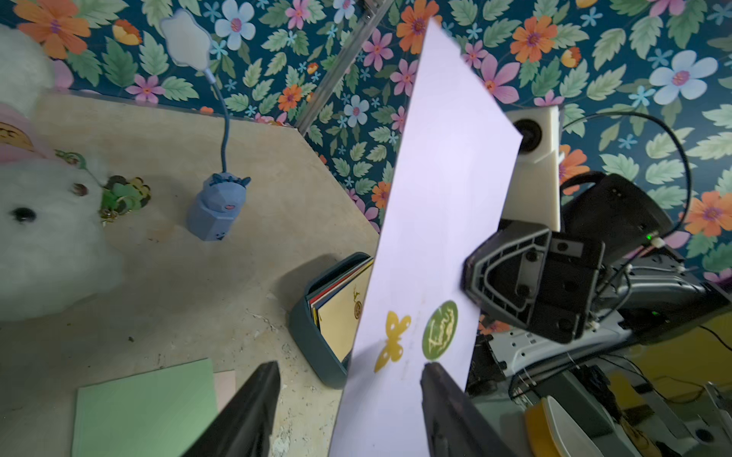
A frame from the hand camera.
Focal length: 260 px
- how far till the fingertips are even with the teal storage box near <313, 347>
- 0.19 m
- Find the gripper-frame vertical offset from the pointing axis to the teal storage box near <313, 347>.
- down 0.22 m
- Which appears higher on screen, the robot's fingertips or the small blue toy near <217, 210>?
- the small blue toy near <217, 210>
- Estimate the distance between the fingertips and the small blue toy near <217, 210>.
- 0.34 m
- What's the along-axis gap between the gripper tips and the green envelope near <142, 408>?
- 0.08 m
